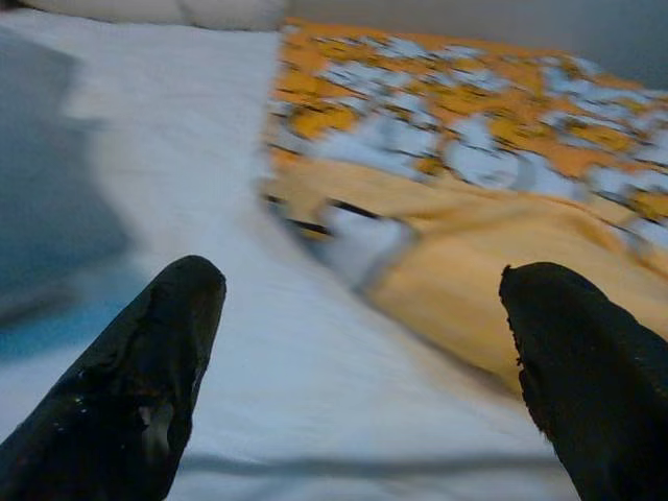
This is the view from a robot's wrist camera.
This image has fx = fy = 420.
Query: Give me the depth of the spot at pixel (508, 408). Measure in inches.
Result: 10 inches
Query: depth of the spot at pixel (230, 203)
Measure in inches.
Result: 17 inches
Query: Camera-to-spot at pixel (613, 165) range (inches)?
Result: 21 inches
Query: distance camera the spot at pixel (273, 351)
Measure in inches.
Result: 11 inches
